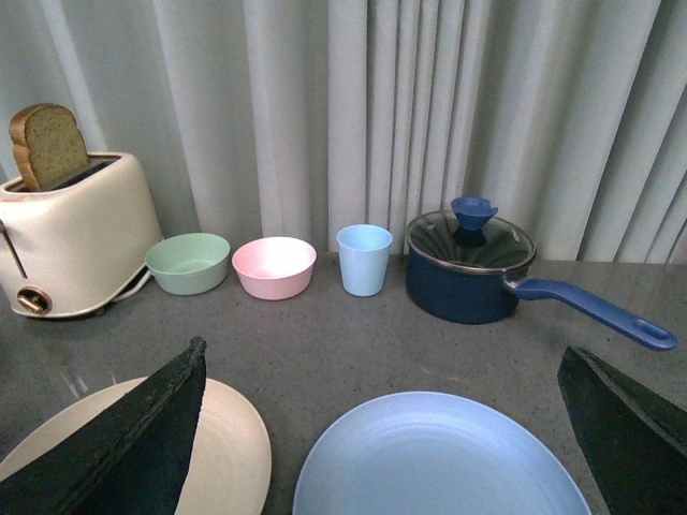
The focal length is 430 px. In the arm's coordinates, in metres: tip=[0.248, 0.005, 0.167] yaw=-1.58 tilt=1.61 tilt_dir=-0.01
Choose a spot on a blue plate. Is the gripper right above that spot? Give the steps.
Blue plate: at (440, 462)
Where the gripper would land: below the image
Gap right in the image ≈ 0.068 m
Gap up in the image ≈ 0.172 m
Image right, in the arm's axes = (cos(yaw), sin(yaw)) = (cos(-1.58), sin(-1.58)) = (-0.009, -1.000)
Image up, in the arm's axes = (-sin(yaw), cos(yaw)) = (1.000, -0.009)
Move = gap right * image right + gap up * image up = 0.068 * (-0.009, -1.000) + 0.172 * (1.000, -0.009) = (0.171, -0.070) m
Target = tip + move = (0.248, 0.005) + (0.171, -0.070) = (0.419, -0.065) m
Length of the move = sqrt(0.171^2 + (-0.070)^2) = 0.185 m
Lined up (within 0.02 m)? 0.185 >= 0.02, so no
